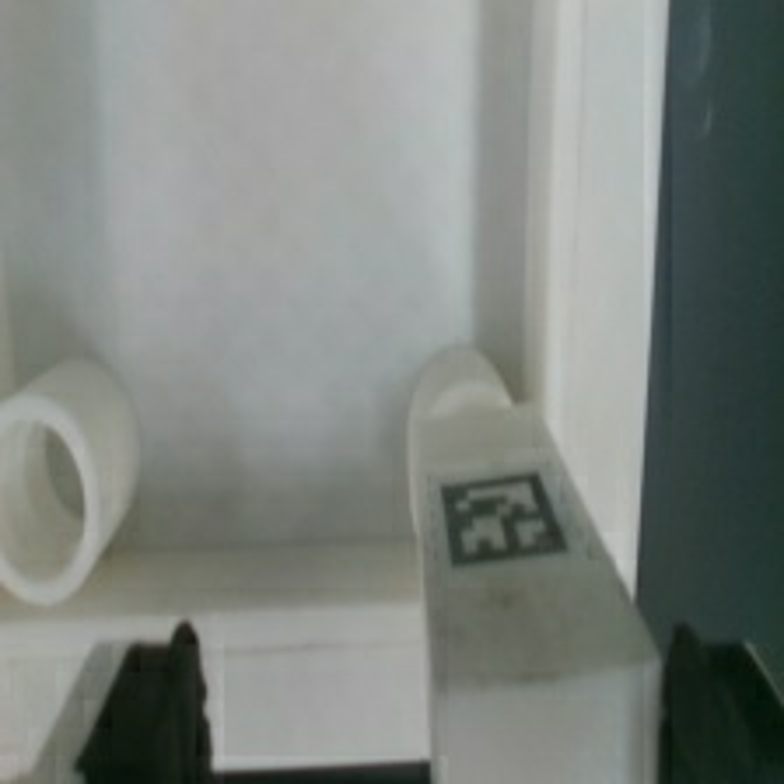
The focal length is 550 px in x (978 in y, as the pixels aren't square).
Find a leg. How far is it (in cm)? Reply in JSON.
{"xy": [512, 533], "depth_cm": 9.9}
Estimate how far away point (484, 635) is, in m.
0.083
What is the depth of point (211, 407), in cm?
16.7
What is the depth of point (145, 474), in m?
0.168
